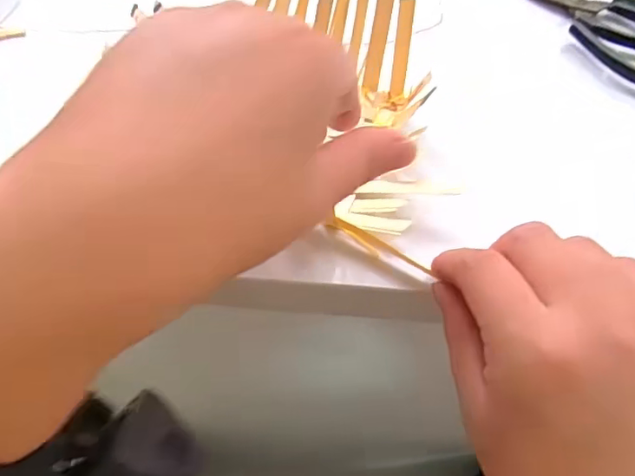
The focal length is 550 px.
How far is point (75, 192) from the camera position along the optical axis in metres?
0.140

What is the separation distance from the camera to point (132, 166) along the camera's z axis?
0.469 ft

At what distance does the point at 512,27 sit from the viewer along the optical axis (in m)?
0.365

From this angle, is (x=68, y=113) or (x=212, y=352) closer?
(x=68, y=113)

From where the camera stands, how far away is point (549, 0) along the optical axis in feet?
1.238

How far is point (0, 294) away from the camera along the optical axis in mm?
139

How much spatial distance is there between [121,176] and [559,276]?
14.7 centimetres

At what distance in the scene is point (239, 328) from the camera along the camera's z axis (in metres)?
0.472

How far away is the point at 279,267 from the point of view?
25.2 centimetres

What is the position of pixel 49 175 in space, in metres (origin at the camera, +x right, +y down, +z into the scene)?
(-0.068, -0.016, 0.139)

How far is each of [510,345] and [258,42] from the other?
12.1cm

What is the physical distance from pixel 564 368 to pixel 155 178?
0.435 ft

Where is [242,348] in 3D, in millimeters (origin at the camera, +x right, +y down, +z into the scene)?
(-65, 96, 472)

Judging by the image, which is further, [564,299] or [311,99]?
[564,299]

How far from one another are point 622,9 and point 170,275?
0.364 m

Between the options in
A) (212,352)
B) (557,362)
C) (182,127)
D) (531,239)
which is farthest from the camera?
(212,352)

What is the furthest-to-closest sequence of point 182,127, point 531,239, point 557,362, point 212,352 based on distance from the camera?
point 212,352 → point 531,239 → point 557,362 → point 182,127

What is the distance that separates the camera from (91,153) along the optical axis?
143mm

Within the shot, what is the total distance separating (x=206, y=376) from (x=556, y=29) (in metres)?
0.369

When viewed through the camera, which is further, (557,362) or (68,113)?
(557,362)

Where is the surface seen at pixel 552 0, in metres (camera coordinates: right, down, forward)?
(0.157, -0.158, 0.378)

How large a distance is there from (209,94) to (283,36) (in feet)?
0.093

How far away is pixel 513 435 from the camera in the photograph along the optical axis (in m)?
0.181
